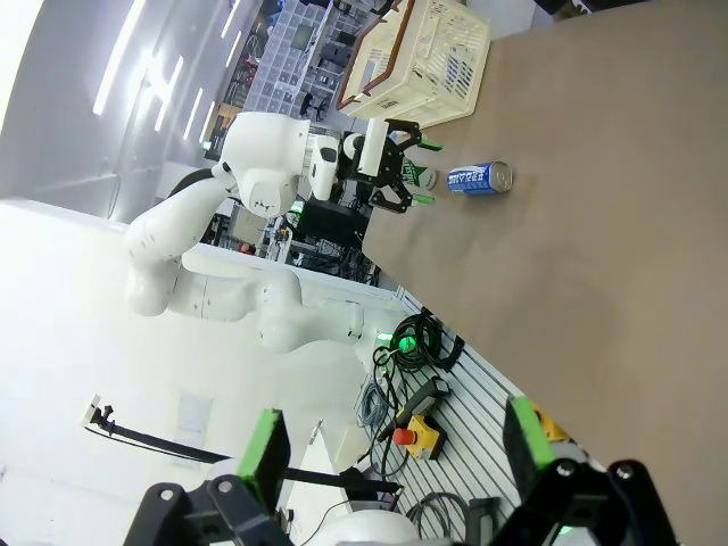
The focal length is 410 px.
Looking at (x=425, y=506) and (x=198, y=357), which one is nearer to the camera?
(x=425, y=506)

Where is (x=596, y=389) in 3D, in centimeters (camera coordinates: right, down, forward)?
(28.9, 12.3, 41.8)

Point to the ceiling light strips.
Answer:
(115, 64)

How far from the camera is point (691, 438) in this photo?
27.6 centimetres

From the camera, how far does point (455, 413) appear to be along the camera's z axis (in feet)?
2.649

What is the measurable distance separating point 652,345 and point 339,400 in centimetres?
122.6

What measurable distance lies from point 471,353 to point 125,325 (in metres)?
1.096

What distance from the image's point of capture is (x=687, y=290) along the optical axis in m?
0.322

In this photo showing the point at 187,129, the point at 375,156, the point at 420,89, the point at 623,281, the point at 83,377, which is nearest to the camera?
the point at 623,281

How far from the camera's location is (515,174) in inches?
26.58

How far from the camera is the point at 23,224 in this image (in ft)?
3.599

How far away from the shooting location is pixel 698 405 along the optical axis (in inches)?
11.00

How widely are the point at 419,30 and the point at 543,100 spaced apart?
0.930 feet

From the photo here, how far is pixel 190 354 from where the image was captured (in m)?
1.317

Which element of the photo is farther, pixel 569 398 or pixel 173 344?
pixel 173 344

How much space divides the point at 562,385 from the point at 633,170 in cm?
28.9

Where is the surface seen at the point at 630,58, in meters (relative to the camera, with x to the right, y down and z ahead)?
(0.388, -0.315, 0.416)

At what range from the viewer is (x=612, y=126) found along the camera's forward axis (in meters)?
0.454
